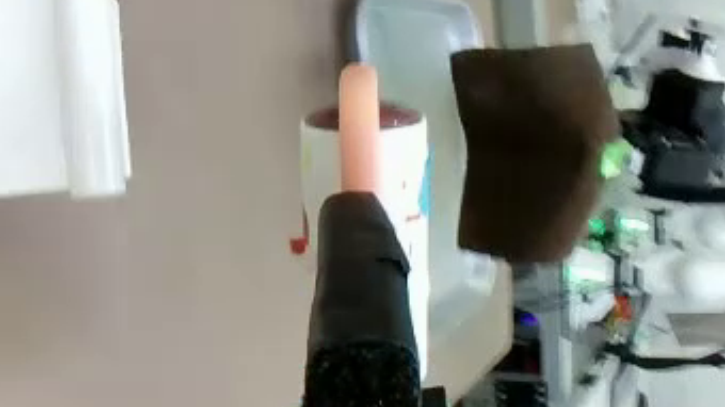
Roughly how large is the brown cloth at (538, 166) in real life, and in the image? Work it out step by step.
Actual size ~ 15.5 cm
Edge pixels: (534, 49), (542, 260)
Apparent size = sqrt((542 - 534)**2 + (260 - 49)**2) = 211 px
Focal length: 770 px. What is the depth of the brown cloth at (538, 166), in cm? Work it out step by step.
Depth = focal length * actual size / apparent size = 770 * 15.5 / 211 = 56.6 cm
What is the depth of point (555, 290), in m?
1.893
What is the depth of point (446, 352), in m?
0.873
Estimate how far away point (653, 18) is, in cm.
329.9
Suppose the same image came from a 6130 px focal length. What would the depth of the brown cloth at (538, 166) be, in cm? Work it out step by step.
Depth = focal length * actual size / apparent size = 6130 * 15.5 / 211 = 450.3 cm
